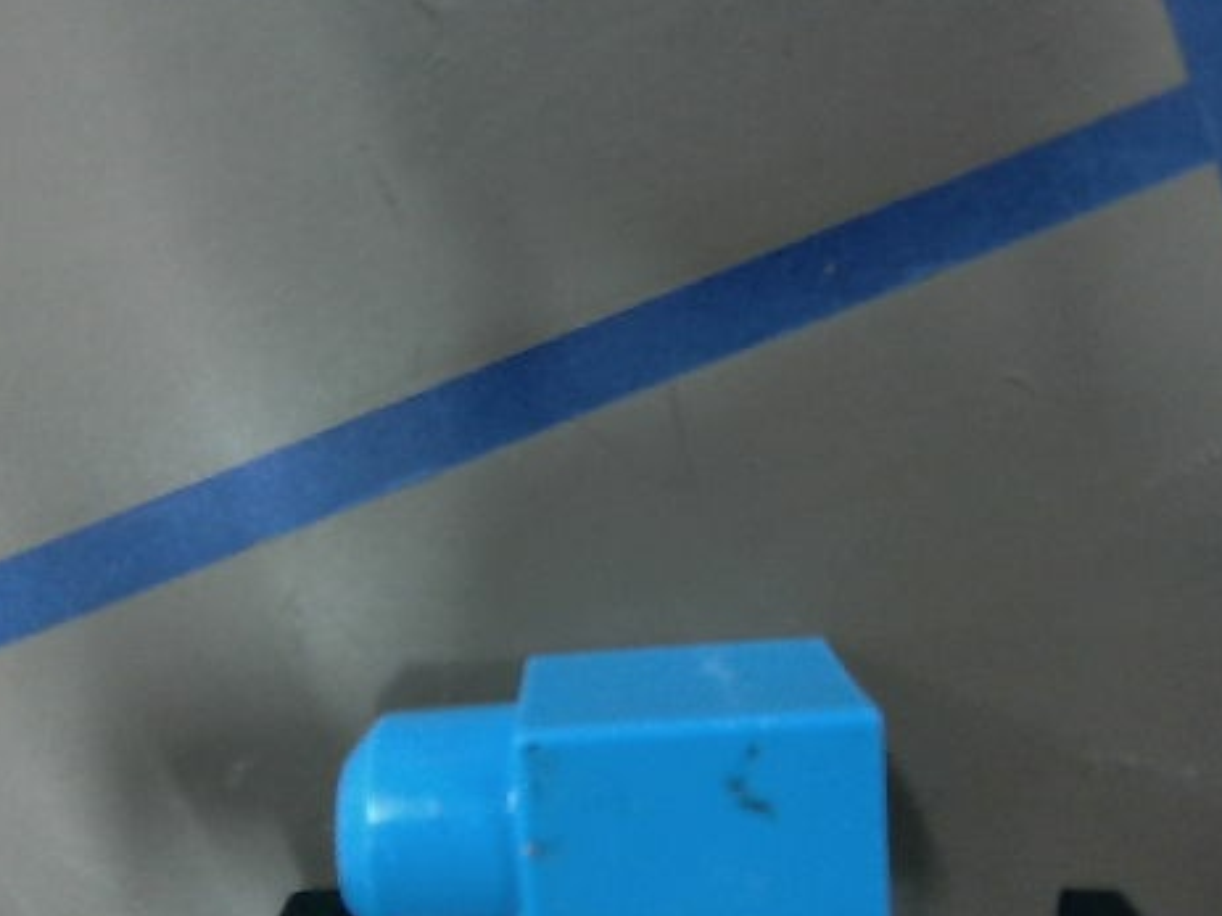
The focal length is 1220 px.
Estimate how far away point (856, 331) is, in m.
0.149
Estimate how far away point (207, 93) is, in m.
0.144
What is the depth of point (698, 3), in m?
0.144
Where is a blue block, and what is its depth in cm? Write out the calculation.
Position in the image: (674, 811)
Endpoints: (344, 884), (888, 873)
Span in the image = sqrt((888 - 344)^2 + (884 - 873)^2) = 544 px
True span ≈ 5.7 cm
Distance = focal length * true span / span in the image = 1220 * 5.7 / 544 = 12.8 cm
